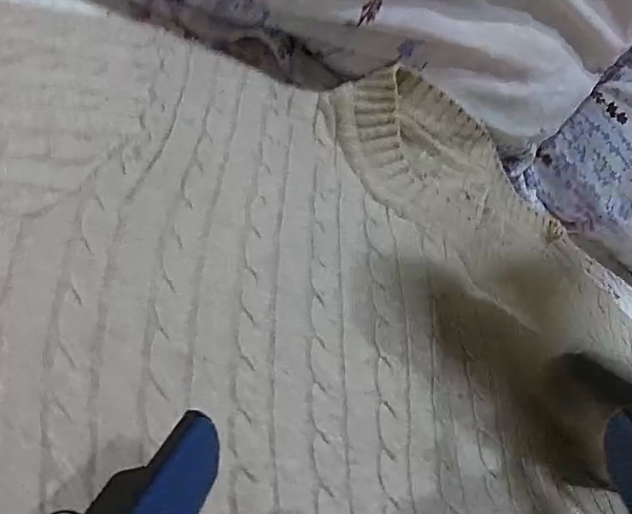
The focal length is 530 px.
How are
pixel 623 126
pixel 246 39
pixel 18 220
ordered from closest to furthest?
pixel 18 220
pixel 246 39
pixel 623 126

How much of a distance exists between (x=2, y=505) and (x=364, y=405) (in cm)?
12.7

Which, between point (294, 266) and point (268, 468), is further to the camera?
point (294, 266)

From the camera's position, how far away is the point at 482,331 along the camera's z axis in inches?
9.85

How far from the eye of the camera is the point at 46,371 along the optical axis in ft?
0.41

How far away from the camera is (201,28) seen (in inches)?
10.03

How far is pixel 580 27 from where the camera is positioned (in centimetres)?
27.2

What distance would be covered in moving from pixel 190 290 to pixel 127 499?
94 millimetres

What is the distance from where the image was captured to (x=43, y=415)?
0.392ft

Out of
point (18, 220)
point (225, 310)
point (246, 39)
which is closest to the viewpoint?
point (18, 220)

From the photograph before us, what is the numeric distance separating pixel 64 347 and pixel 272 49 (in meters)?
0.20

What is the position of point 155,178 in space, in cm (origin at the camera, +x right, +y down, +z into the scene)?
(-5.9, -2.9, 18.5)

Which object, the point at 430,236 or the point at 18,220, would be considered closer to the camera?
the point at 18,220

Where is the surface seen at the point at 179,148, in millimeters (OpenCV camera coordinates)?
(-54, -42, 200)

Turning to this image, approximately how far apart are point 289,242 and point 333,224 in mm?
29

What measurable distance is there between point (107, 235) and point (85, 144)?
38 mm

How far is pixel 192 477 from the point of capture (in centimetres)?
10.0

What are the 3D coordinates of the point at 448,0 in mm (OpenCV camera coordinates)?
(63, -133, 242)

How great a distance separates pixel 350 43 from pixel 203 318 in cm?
16.6

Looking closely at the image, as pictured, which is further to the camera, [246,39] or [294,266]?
[246,39]

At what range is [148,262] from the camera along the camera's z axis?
0.542 ft

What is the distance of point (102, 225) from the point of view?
0.16 metres

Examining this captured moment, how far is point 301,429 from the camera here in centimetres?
16.4
